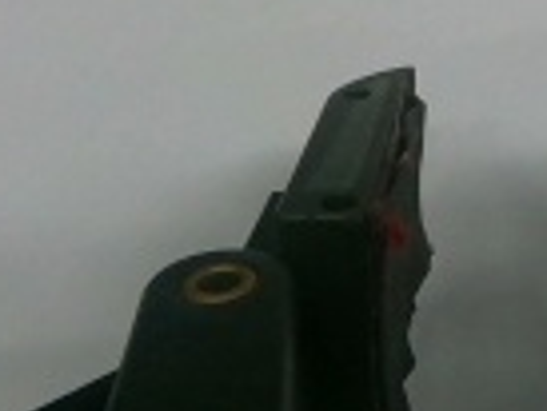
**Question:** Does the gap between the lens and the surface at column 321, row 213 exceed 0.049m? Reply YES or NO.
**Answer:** YES

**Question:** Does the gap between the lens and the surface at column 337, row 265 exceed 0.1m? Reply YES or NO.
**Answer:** NO

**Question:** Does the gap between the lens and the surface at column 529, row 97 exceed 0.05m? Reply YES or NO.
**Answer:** YES

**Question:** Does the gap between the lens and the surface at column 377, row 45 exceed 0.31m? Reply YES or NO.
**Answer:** NO

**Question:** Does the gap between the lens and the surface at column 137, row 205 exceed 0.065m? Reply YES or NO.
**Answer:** YES

